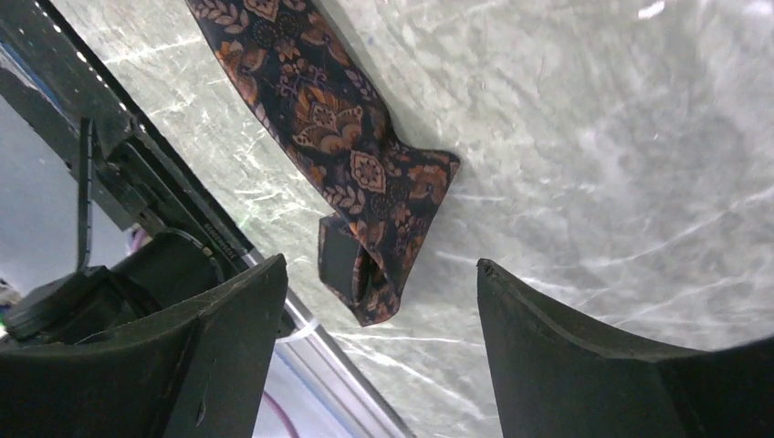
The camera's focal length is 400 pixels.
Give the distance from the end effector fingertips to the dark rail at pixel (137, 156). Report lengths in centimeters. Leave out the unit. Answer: 24.3
